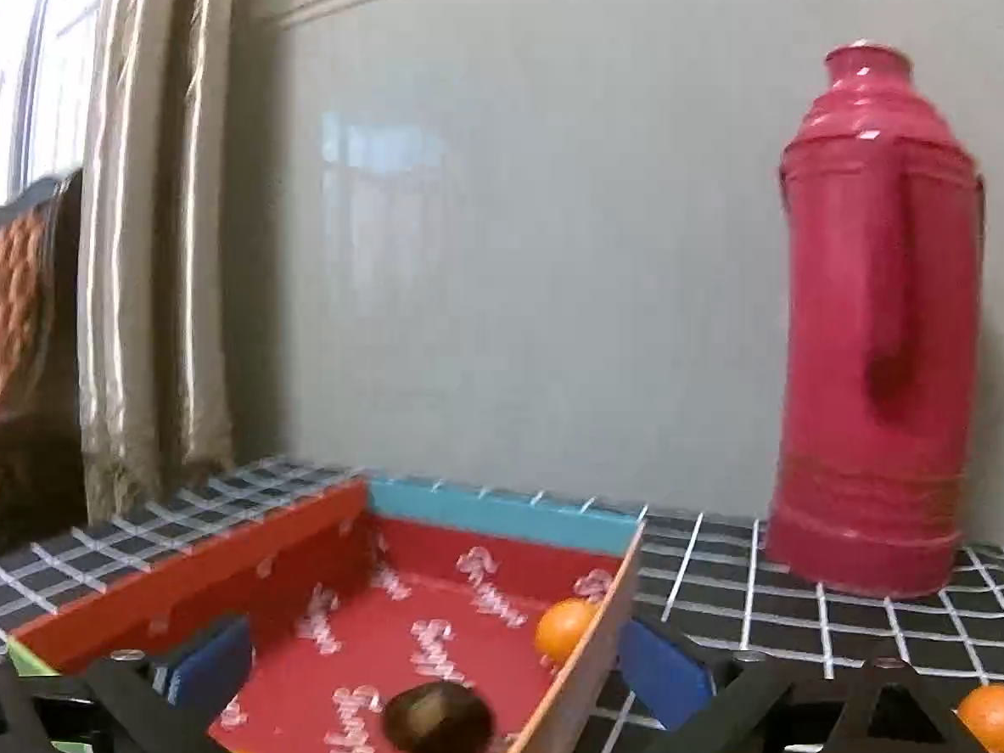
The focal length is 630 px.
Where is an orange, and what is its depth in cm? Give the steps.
Pixel: (564, 622)
Endpoints: (544, 655), (578, 599)
Apparent span = sqrt((578 - 544)**2 + (655 - 599)**2) = 66 px
Actual span ~ 3.0 cm
Depth = focal length * actual span / apparent span = 630 * 3.0 / 66 = 28.6 cm
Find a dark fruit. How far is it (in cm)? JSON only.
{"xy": [441, 726], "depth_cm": 20.4}
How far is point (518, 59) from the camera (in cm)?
51.4
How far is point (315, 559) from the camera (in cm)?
33.7
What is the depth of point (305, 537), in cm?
32.9
